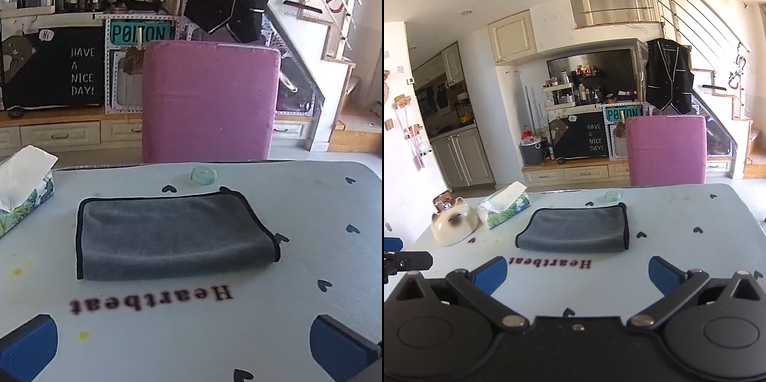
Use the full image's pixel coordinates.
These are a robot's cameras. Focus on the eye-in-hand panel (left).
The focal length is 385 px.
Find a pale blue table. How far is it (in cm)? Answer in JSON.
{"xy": [364, 266], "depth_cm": 59.4}
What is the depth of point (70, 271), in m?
0.526
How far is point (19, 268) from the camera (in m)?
0.520
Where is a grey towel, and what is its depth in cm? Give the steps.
Position in the image: (172, 236)
Edge pixels: (75, 242), (265, 226)
Span in pixels = sqrt((265 - 75)^2 + (242 - 226)^2) = 191 px
Real span ≈ 29.6 cm
Distance from the camera = focal length * real span / span in pixels = 385 * 29.6 / 191 = 59.7 cm
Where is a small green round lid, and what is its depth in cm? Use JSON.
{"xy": [202, 174], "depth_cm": 74.1}
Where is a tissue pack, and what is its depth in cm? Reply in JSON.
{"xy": [4, 199], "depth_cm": 55.1}
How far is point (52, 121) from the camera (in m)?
2.084
